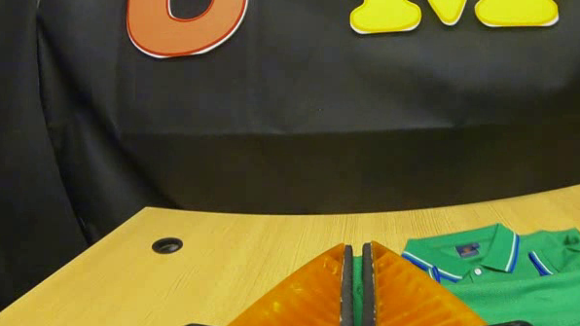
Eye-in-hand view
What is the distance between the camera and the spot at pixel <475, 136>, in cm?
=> 40.3 centimeters.
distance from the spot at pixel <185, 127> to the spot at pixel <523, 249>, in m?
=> 0.552 meters.
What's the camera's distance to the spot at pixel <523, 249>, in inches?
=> 12.3 inches.
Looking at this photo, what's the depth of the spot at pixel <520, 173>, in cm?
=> 41.1 centimeters.
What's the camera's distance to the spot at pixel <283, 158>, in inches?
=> 19.4 inches.
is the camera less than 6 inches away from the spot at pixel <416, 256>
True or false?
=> False.
